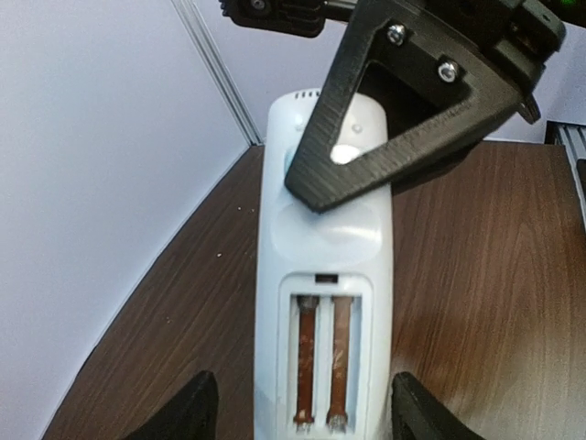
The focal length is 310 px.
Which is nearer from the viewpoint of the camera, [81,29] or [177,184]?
[81,29]

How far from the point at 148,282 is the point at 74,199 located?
0.213 metres

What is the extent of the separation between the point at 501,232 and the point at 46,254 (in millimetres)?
709

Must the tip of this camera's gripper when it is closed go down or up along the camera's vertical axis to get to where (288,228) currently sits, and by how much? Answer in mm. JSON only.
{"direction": "up", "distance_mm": 53}

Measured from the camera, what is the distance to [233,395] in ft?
1.053

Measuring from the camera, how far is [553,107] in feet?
1.305

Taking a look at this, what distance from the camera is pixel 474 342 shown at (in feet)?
0.870

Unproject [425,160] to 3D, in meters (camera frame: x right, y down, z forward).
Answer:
(0.037, -0.020, 0.085)

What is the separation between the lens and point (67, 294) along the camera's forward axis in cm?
44.5

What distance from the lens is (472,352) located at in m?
0.259

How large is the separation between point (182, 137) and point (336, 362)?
0.664 metres

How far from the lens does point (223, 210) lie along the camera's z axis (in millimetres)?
603

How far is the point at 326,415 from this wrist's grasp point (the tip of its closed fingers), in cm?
1.2

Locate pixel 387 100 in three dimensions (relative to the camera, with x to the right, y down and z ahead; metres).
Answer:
(0.034, -0.050, 0.109)

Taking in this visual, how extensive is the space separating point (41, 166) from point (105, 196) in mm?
142

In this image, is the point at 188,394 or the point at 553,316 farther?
the point at 553,316

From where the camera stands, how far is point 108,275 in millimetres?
516

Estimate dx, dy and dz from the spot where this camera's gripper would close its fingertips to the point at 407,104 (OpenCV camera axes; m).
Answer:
(0.040, -0.100, 0.013)

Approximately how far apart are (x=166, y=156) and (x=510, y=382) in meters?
0.693

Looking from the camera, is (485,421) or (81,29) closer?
(485,421)

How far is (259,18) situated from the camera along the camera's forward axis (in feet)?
0.419

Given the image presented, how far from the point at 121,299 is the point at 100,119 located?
0.354 meters

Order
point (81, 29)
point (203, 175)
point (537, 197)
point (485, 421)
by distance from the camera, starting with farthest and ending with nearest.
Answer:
point (203, 175) → point (81, 29) → point (537, 197) → point (485, 421)

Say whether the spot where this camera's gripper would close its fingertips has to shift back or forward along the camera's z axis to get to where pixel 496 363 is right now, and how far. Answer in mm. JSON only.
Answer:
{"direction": "forward", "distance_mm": 147}

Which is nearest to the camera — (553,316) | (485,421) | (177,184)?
(485,421)

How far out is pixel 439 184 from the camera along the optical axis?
1.423 ft

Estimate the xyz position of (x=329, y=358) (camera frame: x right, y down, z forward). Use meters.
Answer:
(0.009, 0.039, 0.088)
